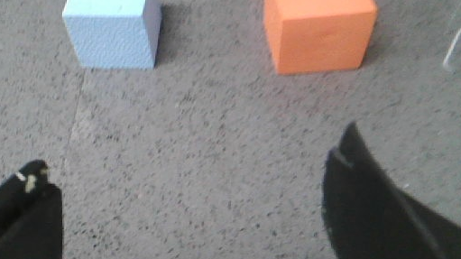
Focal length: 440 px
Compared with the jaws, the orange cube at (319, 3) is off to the right.
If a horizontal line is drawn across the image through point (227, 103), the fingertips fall below it.
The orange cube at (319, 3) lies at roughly 30.2 cm from the camera.
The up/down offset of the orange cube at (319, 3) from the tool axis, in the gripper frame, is 0.6 cm up.
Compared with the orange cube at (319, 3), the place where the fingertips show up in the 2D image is lower.
